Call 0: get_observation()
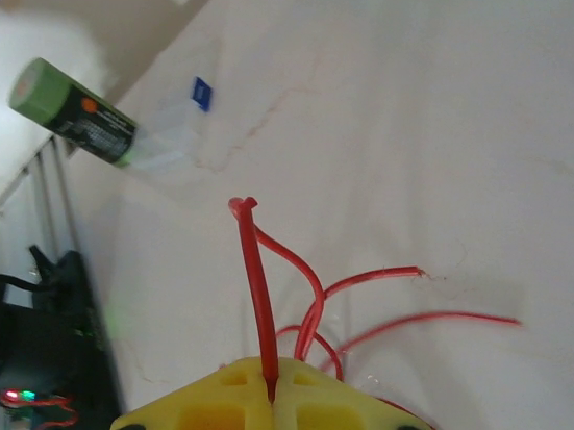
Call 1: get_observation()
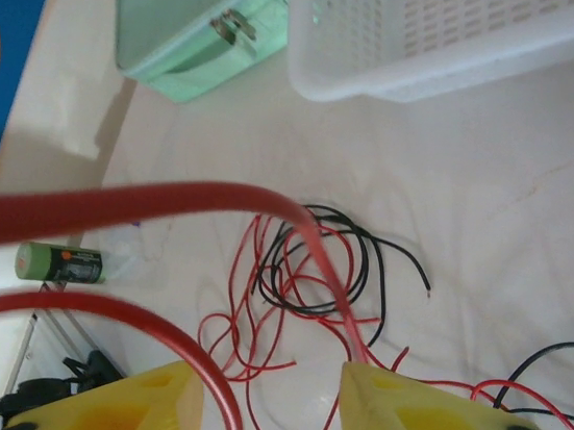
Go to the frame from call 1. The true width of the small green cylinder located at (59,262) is 4.8 cm.
